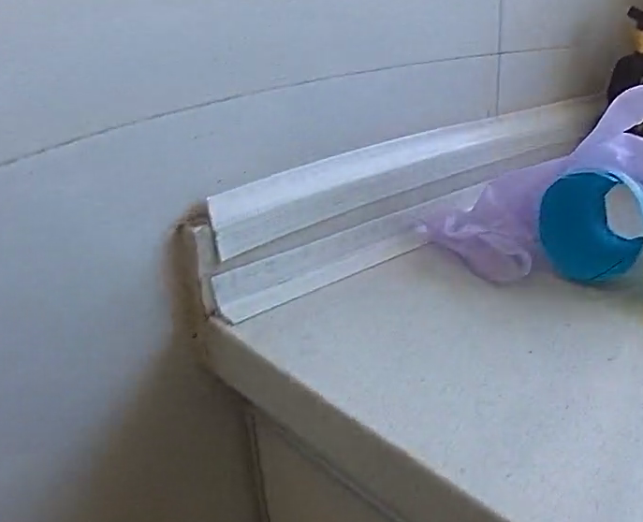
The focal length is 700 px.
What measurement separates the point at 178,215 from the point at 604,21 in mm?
413

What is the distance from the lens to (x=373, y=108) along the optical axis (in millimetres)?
397

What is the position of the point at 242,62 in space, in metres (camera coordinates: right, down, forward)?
(-0.040, -0.101, 0.331)

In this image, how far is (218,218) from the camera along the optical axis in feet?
1.103

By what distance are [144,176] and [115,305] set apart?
0.064m

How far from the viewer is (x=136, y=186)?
0.314 meters

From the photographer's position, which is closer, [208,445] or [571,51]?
[208,445]

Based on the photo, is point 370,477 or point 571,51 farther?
point 571,51

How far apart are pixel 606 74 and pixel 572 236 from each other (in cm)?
27.3

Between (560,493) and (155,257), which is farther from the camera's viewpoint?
(155,257)

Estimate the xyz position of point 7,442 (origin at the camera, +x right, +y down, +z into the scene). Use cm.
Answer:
(-15.7, 8.2, 30.1)

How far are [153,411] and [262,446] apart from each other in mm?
70

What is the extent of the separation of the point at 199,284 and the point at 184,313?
0.85 inches

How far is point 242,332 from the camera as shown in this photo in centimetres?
33.7

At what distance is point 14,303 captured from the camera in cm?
28.8

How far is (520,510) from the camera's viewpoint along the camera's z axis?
0.219 meters

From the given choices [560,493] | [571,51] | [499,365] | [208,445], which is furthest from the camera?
[571,51]

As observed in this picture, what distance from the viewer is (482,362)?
307 mm

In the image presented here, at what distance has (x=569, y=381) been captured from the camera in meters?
0.290

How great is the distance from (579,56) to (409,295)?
0.299 m

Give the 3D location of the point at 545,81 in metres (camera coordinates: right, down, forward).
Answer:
(0.171, -0.147, 0.504)

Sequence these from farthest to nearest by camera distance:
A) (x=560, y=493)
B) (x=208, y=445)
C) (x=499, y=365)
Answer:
(x=208, y=445) > (x=499, y=365) > (x=560, y=493)

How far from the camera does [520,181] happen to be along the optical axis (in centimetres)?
40.3
